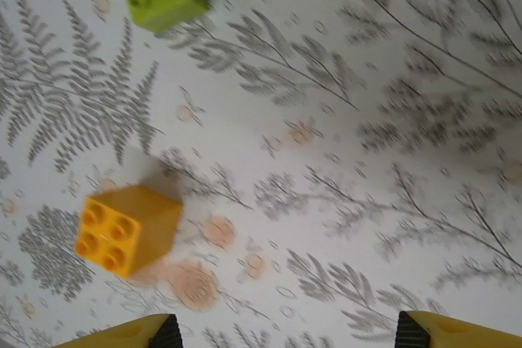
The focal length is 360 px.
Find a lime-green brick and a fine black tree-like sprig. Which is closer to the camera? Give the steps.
Lime-green brick: at (163, 0), depth ~ 16.1 cm
Fine black tree-like sprig: at (55, 92), depth ~ 20.8 cm
Depths: 16.1 < 20.8
Closer: lime-green brick
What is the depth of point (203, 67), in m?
0.18
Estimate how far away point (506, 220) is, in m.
0.16
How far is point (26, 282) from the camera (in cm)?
24.1
